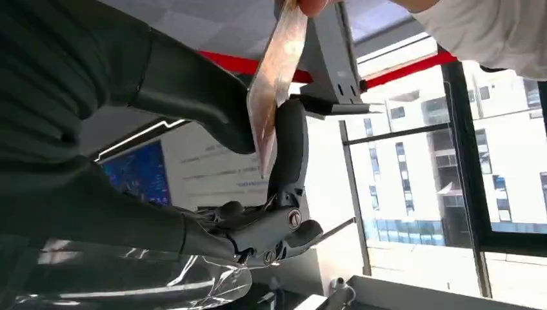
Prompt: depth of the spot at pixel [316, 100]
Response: 99.7 cm

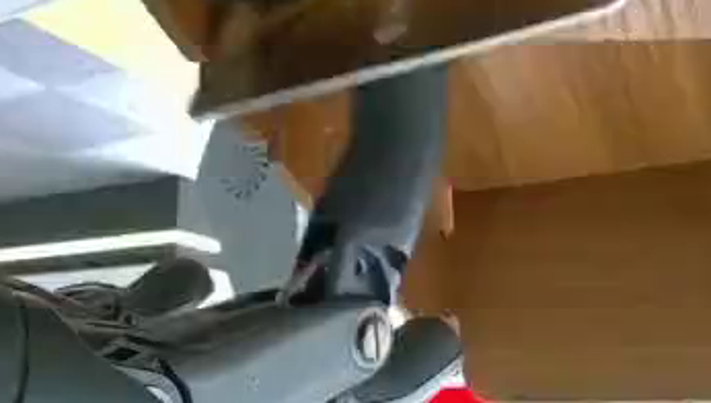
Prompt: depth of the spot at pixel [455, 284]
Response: 27.0 cm

